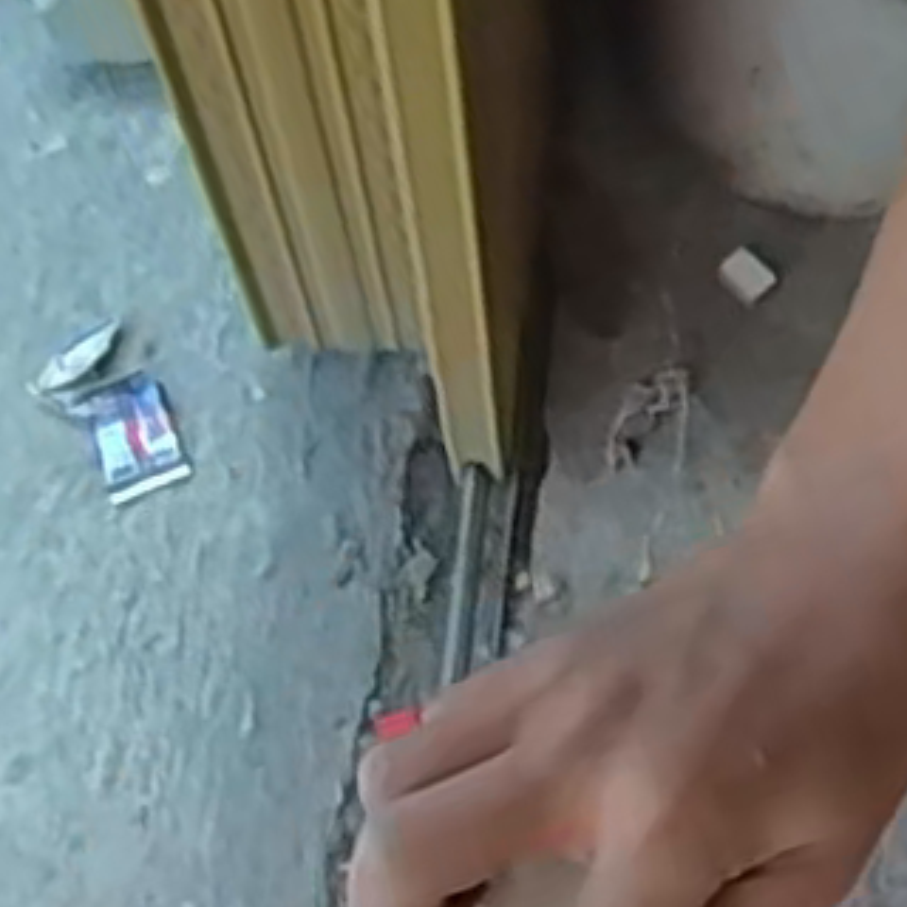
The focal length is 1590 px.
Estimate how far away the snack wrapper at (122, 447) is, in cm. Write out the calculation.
Edge pixels: (109, 382), (154, 494)
Actual span: about 7.4 cm
Apparent span = sqrt((154 - 109)^2 + (494 - 382)^2) = 121 px
Distance from the camera = focal length * actual span / apparent span = 1590 * 7.4 / 121 = 97.2 cm
